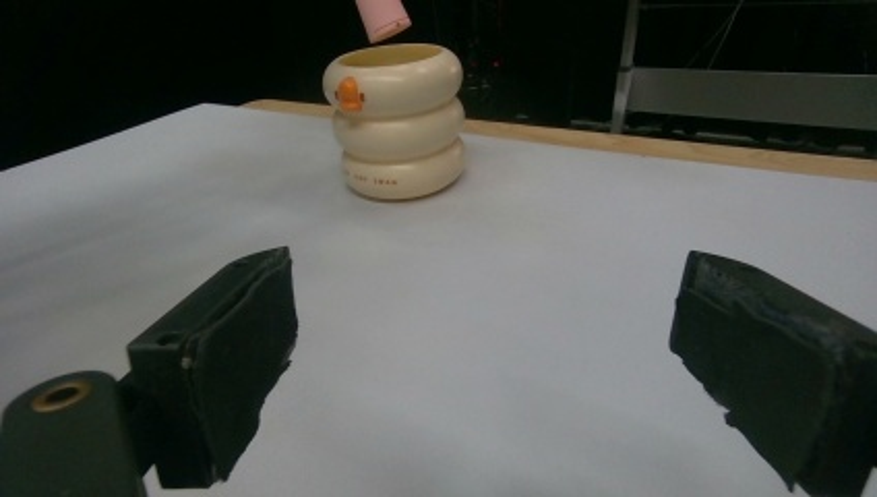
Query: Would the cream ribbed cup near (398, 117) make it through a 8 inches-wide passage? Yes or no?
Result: yes
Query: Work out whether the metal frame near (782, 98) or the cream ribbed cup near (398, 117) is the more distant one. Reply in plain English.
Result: Looking at the metal frame near (782, 98) and the cream ribbed cup near (398, 117), the one further back is the metal frame.
